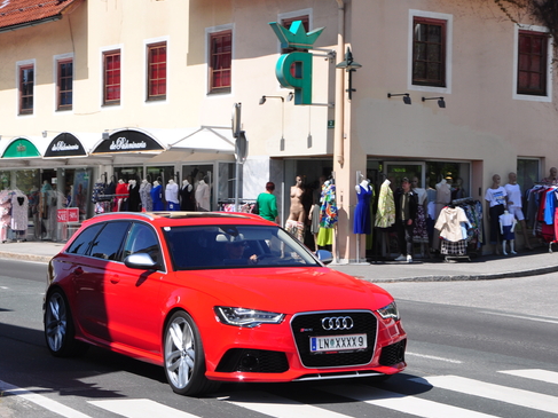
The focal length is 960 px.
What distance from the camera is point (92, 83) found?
30.1 meters

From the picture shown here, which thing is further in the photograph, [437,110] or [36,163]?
[36,163]

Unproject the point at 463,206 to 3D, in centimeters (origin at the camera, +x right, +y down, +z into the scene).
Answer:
(444, -6, 2299)

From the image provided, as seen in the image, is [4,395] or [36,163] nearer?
[4,395]

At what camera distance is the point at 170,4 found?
89.8 feet

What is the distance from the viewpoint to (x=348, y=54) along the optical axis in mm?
21324

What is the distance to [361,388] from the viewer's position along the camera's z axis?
26.7ft

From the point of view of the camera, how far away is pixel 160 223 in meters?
8.80

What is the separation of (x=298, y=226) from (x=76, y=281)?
13.5 meters

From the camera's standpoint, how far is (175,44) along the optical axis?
27.1m

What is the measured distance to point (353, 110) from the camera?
22139mm

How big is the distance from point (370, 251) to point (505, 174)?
441 cm

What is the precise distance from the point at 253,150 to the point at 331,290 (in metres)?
17.2

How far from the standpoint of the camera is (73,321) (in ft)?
31.4

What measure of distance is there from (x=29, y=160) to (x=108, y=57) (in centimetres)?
455

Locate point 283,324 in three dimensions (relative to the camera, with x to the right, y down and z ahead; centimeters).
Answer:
(3, 88, 725)

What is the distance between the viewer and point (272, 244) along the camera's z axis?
888cm

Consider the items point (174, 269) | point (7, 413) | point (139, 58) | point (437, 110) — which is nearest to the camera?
point (7, 413)

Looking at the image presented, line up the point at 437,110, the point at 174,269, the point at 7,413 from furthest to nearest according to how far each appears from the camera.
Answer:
the point at 437,110
the point at 174,269
the point at 7,413

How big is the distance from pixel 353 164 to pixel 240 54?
496 cm

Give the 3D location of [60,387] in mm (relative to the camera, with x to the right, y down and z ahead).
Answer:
(-1861, 1520, 8158)

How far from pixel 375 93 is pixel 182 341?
15542mm

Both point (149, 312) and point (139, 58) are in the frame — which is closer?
point (149, 312)
